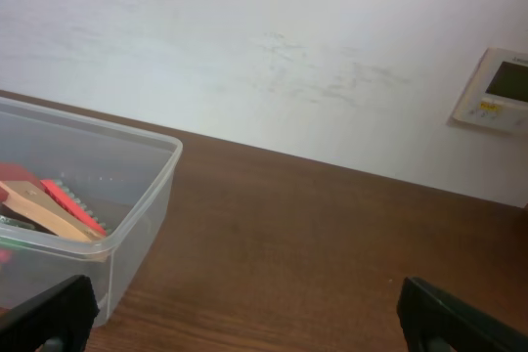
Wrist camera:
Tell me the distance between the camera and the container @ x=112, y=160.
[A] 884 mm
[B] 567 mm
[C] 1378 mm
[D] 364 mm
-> D
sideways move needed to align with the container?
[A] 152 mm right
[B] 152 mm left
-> B
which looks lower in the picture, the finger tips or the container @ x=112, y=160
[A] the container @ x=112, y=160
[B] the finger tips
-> B
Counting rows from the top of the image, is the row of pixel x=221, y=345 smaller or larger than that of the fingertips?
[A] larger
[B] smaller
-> A
